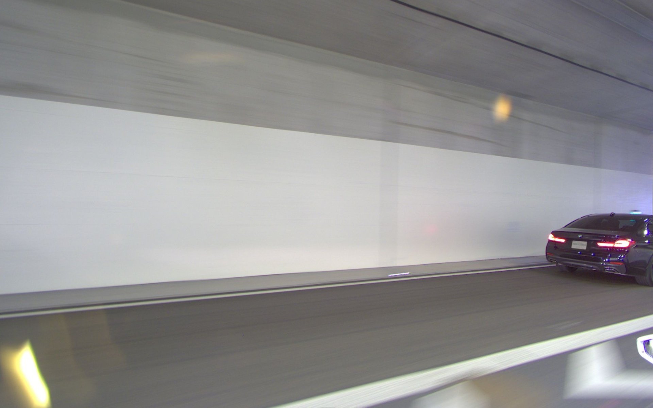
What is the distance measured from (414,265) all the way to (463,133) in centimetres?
396

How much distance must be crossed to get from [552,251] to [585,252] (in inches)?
23.4

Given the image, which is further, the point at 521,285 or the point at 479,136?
the point at 479,136

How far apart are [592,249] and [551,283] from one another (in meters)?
1.00

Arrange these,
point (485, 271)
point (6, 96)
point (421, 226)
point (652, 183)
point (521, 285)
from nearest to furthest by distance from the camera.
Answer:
point (6, 96) → point (521, 285) → point (485, 271) → point (421, 226) → point (652, 183)

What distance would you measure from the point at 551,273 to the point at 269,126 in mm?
7383

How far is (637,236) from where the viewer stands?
691 cm

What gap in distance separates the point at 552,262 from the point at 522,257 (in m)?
3.28

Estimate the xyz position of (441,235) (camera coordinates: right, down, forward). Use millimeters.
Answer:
(3086, 758, 9193)

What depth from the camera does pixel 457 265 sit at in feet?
28.8

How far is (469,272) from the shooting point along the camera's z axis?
8052mm

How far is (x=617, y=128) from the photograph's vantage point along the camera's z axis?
13.4 m

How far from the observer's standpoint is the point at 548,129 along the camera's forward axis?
37.3 feet

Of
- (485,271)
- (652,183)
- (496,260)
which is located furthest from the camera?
(652,183)

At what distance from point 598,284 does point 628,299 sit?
3.69ft

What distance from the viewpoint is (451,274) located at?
773 cm

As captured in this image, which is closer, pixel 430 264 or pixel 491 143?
pixel 430 264

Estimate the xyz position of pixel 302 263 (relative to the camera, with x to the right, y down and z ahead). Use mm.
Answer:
(-575, 1203, 7385)

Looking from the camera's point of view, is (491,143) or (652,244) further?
(491,143)

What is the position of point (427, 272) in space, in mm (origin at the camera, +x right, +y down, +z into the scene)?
(2280, 1478, 7754)

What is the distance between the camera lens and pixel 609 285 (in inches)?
270

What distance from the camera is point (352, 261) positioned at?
7.96 meters

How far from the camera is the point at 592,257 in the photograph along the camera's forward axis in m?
6.22
